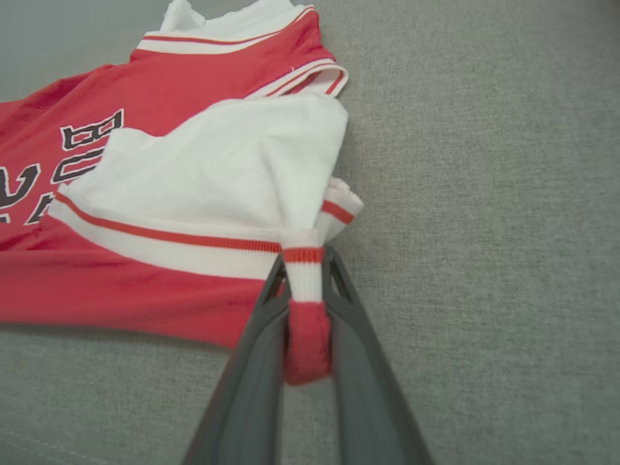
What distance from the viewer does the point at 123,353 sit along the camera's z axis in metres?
0.139

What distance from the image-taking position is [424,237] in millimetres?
131

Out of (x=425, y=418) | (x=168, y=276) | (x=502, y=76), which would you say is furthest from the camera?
(x=502, y=76)

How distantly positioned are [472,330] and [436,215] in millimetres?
47

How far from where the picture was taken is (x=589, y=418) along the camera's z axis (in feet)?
0.315

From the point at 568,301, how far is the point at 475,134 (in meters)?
0.082

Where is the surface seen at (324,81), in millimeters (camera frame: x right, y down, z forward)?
(9, -91, 189)

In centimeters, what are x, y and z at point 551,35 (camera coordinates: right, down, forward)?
(14.0, -11.4, 18.2)

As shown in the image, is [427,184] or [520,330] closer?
[520,330]

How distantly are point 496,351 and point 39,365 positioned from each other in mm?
203

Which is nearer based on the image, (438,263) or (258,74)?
(438,263)

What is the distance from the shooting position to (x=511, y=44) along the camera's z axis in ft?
0.603

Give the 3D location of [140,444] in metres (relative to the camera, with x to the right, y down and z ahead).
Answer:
(-0.068, 0.085, 0.122)

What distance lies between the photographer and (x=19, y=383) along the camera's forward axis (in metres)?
0.147

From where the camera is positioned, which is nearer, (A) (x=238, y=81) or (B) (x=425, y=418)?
(B) (x=425, y=418)

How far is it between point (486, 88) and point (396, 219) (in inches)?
3.70

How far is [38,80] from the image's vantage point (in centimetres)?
33.8

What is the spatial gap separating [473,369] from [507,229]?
0.181 feet

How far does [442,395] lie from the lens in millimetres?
107

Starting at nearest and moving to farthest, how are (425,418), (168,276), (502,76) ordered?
(425,418), (168,276), (502,76)

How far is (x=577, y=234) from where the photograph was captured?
12.0cm

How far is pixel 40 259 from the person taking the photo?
0.502 ft

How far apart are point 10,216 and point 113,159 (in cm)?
9.4
